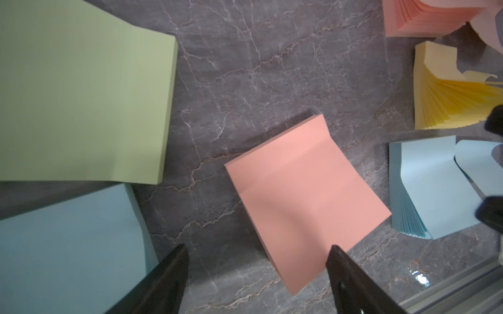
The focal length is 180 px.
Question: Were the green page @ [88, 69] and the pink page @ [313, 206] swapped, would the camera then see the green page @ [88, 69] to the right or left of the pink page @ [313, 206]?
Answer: right

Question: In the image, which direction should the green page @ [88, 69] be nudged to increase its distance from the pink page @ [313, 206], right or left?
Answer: left

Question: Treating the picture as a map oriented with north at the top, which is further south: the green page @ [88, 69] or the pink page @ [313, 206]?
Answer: the pink page

